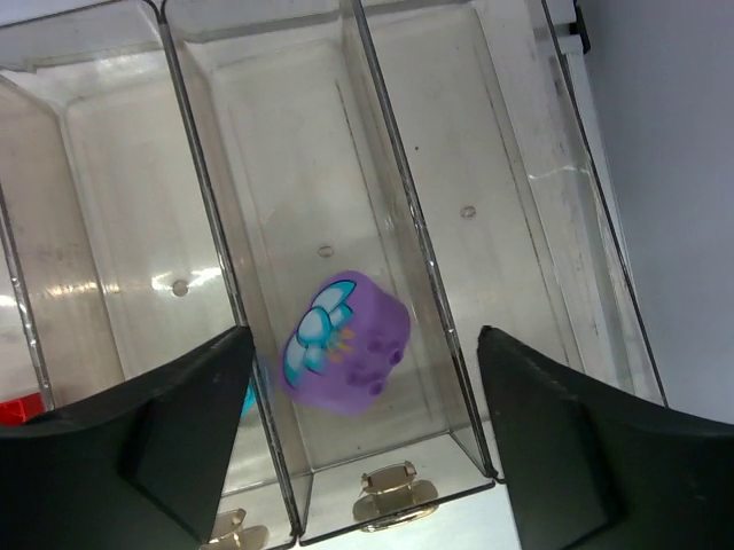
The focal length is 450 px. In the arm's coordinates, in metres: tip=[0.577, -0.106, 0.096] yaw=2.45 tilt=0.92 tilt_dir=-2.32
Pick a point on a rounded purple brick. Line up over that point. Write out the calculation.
Rounded purple brick: pixel (345, 345)
Going straight down, the gripper lands at: (357, 328)
Gap right in the image ≈ -0.006 m
Gap up in the image ≈ -0.007 m
Image right, in the arm's axes = (cos(yaw), sin(yaw)) = (cos(2.45), sin(2.45)) = (-0.770, 0.638)
Image up, in the arm's axes = (-sin(yaw), cos(yaw)) = (-0.638, -0.770)
Move = gap right * image right + gap up * image up = -0.006 * (-0.770, 0.638) + (-0.007) * (-0.638, -0.770) = (0.009, 0.002) m
Goal = tip + move = (0.577, -0.106) + (0.009, 0.002) = (0.586, -0.104) m
Length of the move = sqrt(0.009^2 + 0.002^2) = 0.009 m
Lined up before moving (within 0.02 m)? 0.009 < 0.02, so yes
